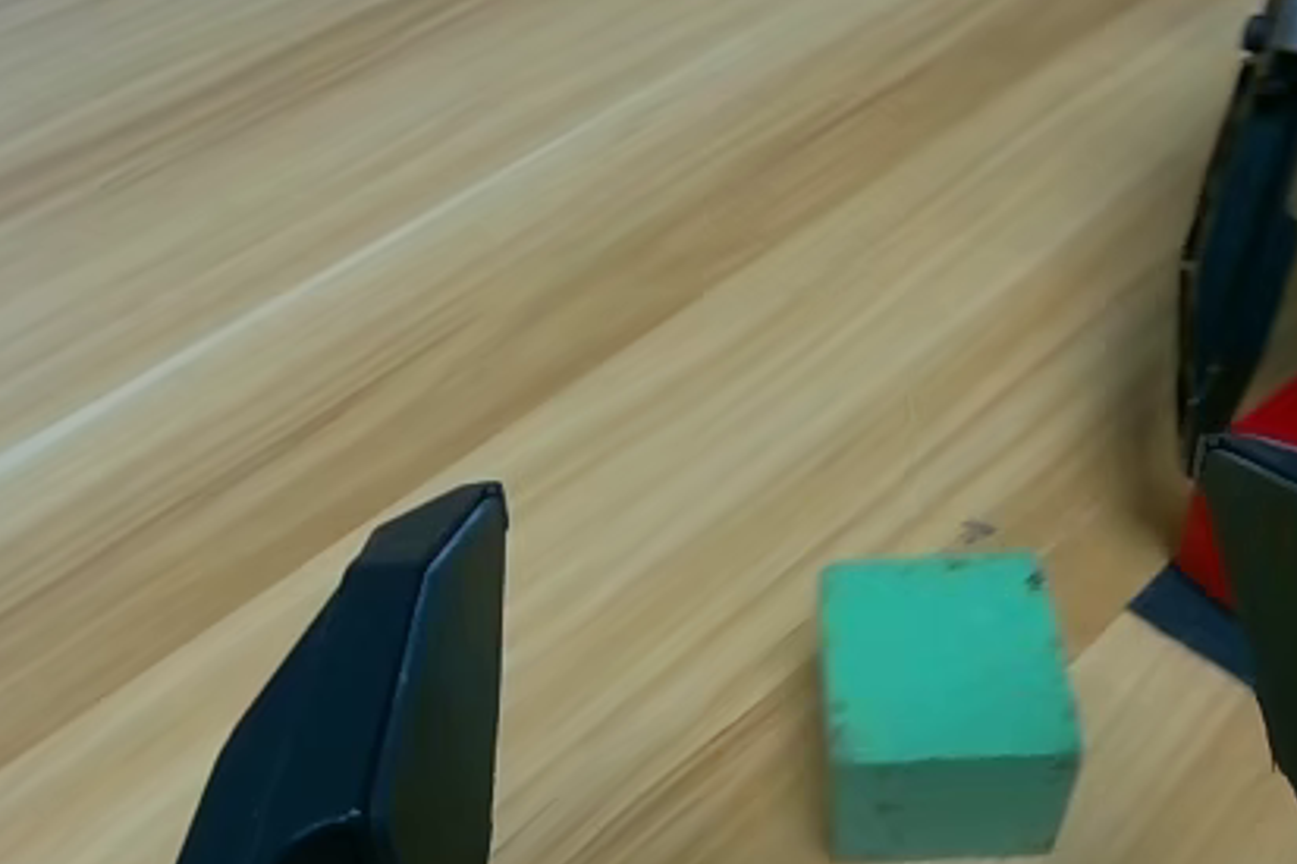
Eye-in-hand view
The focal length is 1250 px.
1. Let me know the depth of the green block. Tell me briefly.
0.205 m or so.
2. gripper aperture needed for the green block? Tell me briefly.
Close to 0.042 m.
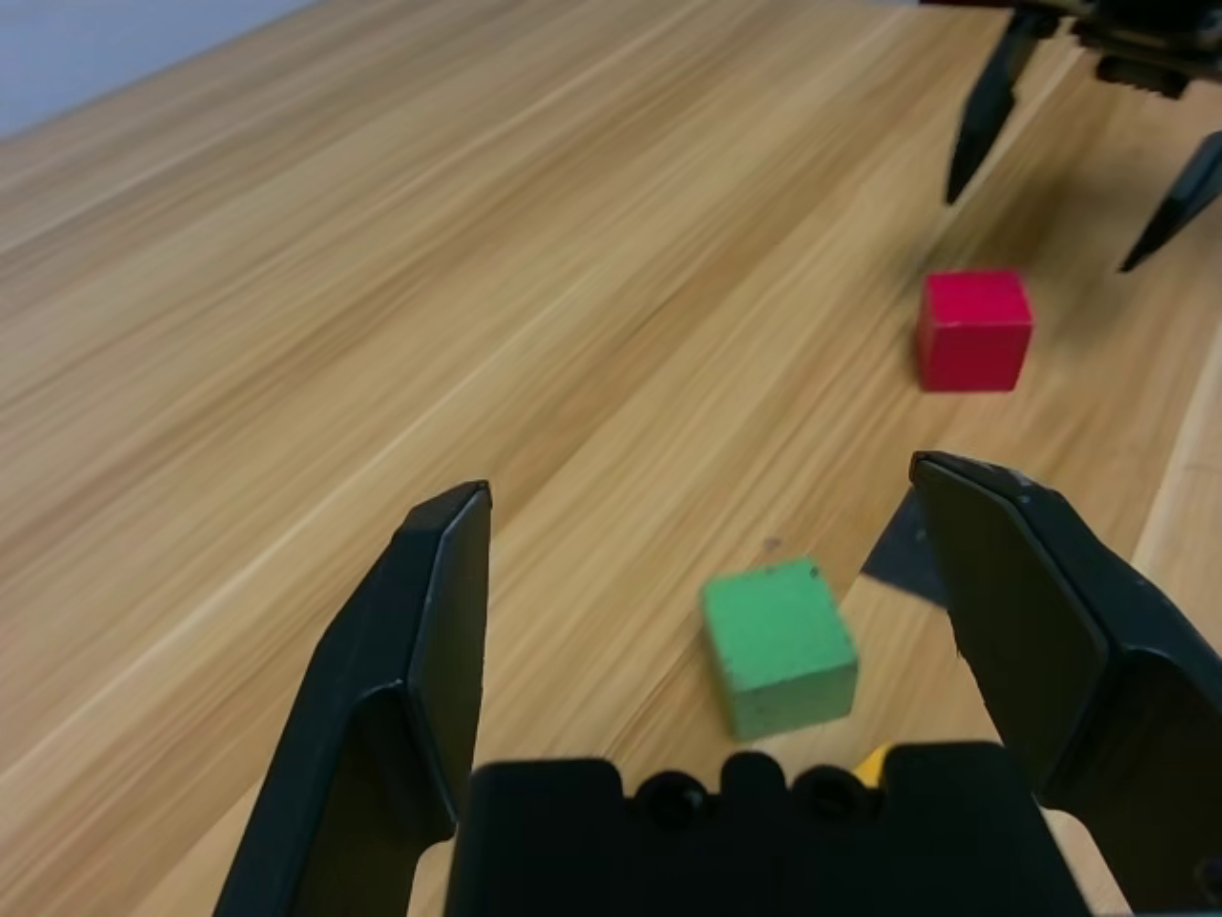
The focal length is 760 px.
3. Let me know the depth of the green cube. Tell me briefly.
0.231 m or so.
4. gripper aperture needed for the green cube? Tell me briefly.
Close to 0.042 m.
